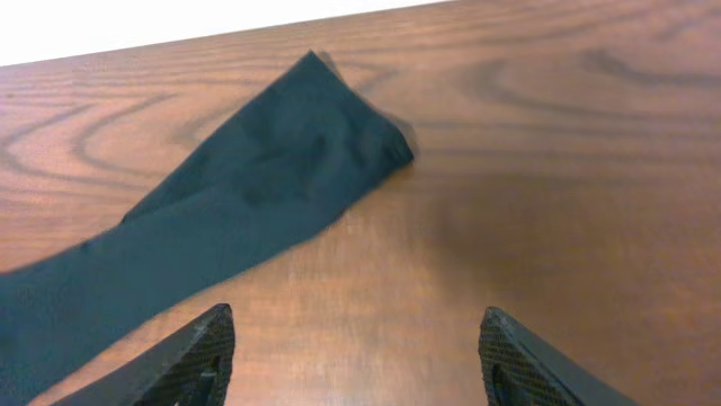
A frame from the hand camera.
Measured from the camera, the black cloth near (306, 148) is 0.26 m away.
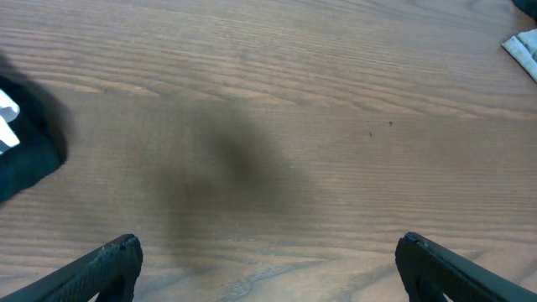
Measured from the camera, the white cloth near (10, 109) is 0.20 m away.
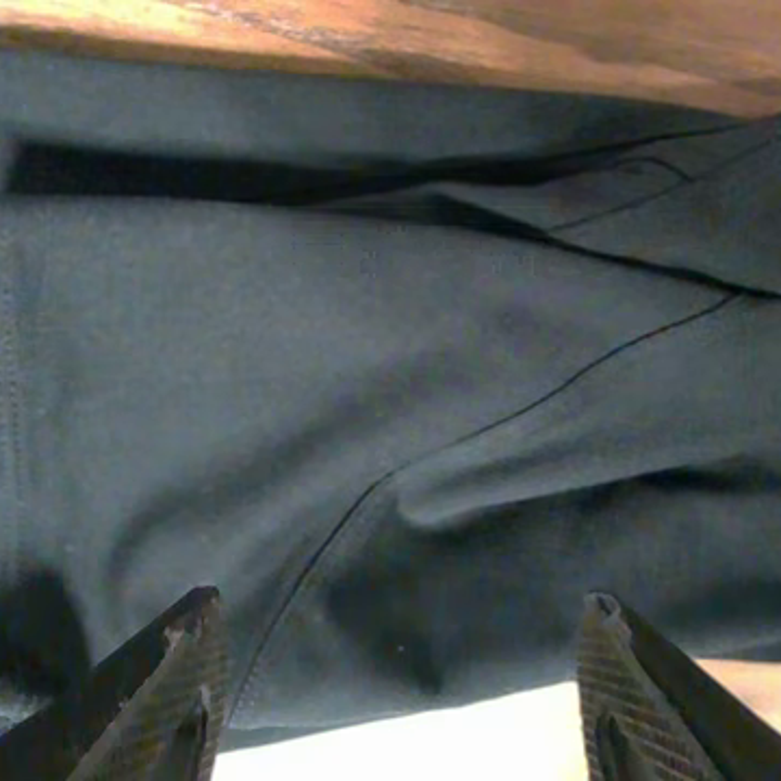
Measured from the camera, the black cloth near (359, 350) is 0.17 m away.
